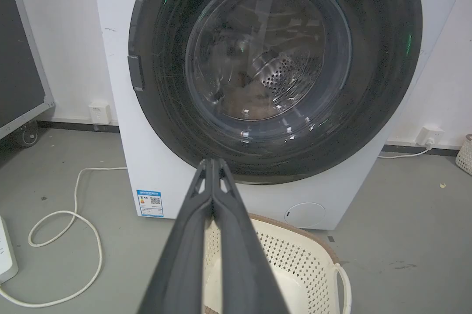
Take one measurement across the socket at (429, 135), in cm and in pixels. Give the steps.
Actual size: about 10.9 cm
Edges: (424, 146), (435, 126)
Size in the image = sqrt((435 - 424)^2 + (146 - 126)^2) = 23 px
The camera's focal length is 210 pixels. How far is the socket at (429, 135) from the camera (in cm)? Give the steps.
Distance from the camera = focal length * actual size / size in the image = 210 * 10.9 / 23 = 99.5 cm
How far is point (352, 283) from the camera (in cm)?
55.3
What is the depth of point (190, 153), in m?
0.48
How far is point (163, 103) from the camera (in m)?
0.42
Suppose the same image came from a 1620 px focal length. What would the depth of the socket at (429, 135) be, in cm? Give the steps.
Distance from the camera = focal length * actual size / size in the image = 1620 * 10.9 / 23 = 767.7 cm
